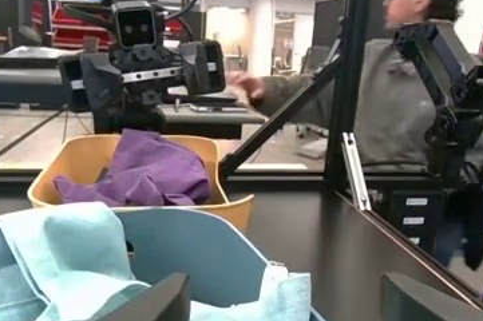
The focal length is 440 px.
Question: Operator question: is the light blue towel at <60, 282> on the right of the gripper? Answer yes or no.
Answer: no

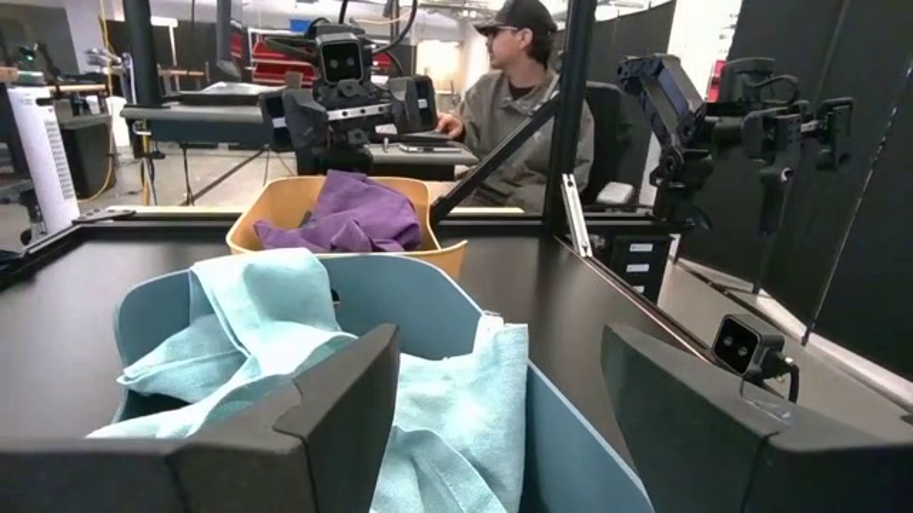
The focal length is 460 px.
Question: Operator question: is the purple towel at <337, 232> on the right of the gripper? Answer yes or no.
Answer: no

